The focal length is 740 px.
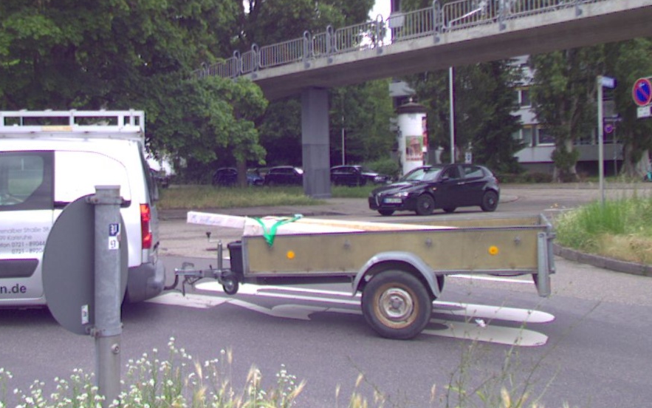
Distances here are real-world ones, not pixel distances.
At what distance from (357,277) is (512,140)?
51.0 meters

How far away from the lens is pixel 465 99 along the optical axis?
50.7 meters

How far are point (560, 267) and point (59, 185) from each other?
421 cm

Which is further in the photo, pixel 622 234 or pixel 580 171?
pixel 580 171

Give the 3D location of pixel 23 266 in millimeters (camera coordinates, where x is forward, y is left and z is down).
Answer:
(6286, 2700, 558)

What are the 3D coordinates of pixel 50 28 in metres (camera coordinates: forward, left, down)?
(18.30, 7.22, -4.48)

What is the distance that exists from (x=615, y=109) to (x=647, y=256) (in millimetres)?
46509

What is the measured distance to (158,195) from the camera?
656 centimetres

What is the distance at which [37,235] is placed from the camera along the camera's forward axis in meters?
6.29

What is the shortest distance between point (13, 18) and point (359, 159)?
5162cm

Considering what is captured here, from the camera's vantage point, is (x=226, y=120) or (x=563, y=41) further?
(x=226, y=120)

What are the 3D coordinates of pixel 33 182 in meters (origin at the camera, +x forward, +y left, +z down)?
(6.37, 2.65, -0.17)

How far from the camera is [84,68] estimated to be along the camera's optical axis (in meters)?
26.2

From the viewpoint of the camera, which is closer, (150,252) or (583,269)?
(583,269)

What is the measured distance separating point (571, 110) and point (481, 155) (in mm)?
9692

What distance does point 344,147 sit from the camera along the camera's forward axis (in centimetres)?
5944

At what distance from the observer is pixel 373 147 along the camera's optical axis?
198 feet

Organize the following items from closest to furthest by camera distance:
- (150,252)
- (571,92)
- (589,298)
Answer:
(150,252) → (589,298) → (571,92)

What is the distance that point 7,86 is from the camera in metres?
20.3

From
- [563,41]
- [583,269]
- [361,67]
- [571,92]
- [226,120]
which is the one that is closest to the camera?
[583,269]

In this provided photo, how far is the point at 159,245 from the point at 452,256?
2.51 m

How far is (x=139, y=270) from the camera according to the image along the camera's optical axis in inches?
263

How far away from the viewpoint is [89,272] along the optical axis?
6.44m
